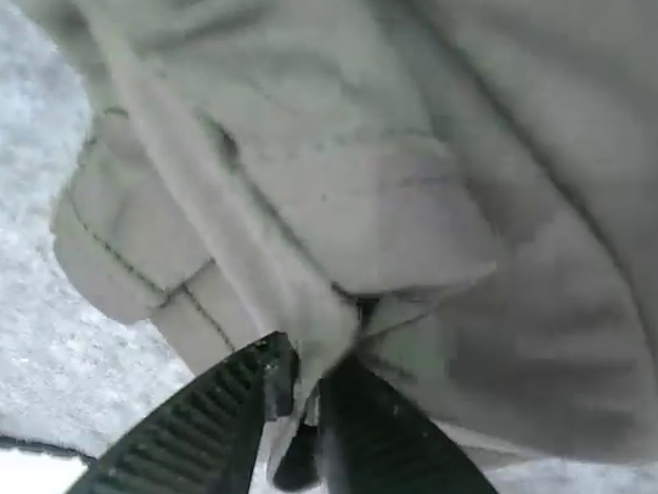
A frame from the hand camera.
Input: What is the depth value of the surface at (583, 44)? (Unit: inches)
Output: 3.2 in.
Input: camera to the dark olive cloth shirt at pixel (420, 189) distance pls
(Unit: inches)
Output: 3.7 in.
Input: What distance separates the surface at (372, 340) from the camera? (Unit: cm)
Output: 12.6 cm.
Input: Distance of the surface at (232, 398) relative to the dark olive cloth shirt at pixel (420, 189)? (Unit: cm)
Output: 5.3 cm.
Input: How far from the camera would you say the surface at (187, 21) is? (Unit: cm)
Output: 8.6 cm.
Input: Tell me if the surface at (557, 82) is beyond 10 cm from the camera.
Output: Nope.
